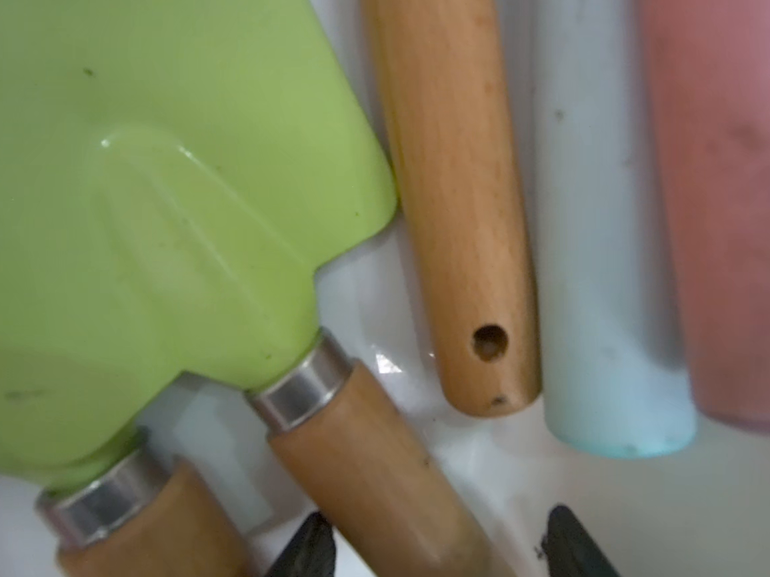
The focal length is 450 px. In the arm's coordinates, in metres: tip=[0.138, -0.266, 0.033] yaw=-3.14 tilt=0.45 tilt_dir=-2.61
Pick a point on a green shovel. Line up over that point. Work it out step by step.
Green shovel: at (399, 490)
Spot straight below the gripper: (439, 529)
Gap right in the image ≈ -0.010 m
Gap up in the image ≈ 0.013 m
Image right, in the arm's axes = (cos(yaw), sin(yaw)) = (cos(-3.14), sin(-3.14)) = (-1.000, -0.002)
Image up, in the arm's axes = (-sin(yaw), cos(yaw)) = (0.002, -1.000)
Move = gap right × image right + gap up × image up = -0.010 × (-1.000, -0.002) + 0.013 × (0.002, -1.000) = (0.010, -0.013) m
Goal = tip + move = (0.138, -0.266) + (0.010, -0.013) = (0.148, -0.279) m
Distance to move = √(0.010² + (-0.013)²) = 0.016 m
Already lined up (within 0.02 m)? 0.016 < 0.02, so yes
